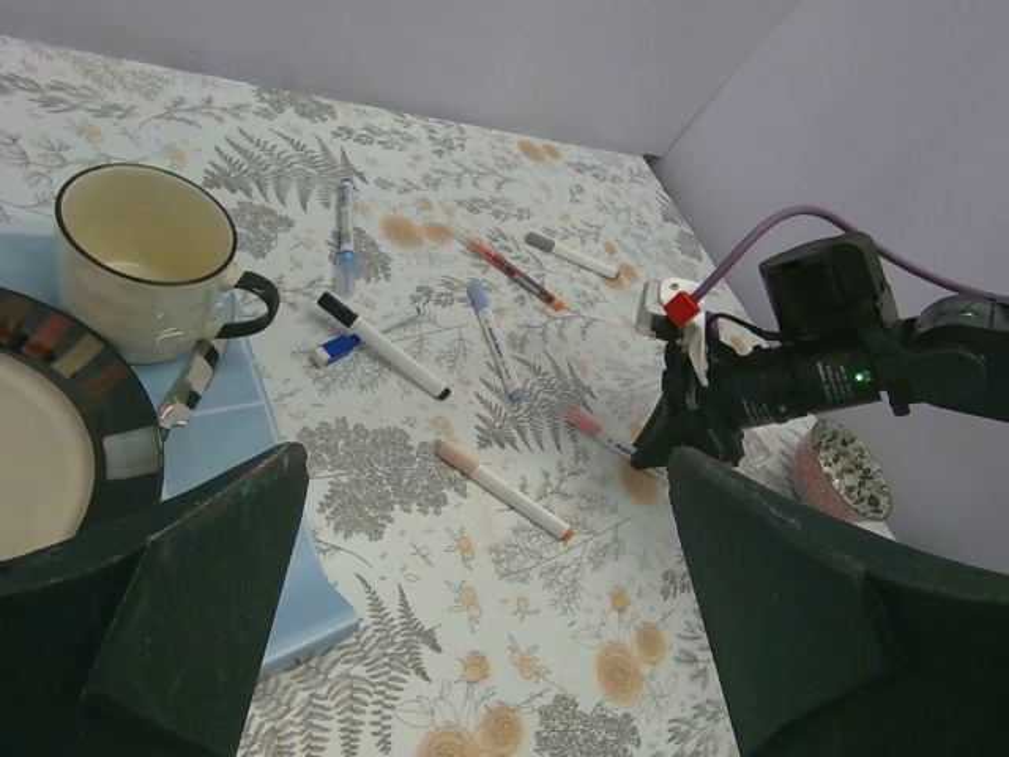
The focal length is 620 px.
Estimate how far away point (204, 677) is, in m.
0.098
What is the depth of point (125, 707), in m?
0.077
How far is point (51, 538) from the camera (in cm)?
29.9
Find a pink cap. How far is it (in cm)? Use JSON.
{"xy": [587, 425], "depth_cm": 55.9}
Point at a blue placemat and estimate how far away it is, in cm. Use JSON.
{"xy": [232, 429], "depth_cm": 38.9}
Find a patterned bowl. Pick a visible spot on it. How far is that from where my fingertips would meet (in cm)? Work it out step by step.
Where the fingertips would meet: at (486, 459), depth ≈ 14.9 cm
Patterned bowl: at (860, 489), depth ≈ 67.7 cm
Ahead = object depth - fingertip depth = 67.7 - 14.9 = 52.8 cm
Right of the fingertips ≈ 40.8 cm
Down from the fingertips ≈ 9.9 cm
Total distance = √(ahead² + right² + down²) = √(52.8² + 40.8² + 9.9²) = 67.5 cm
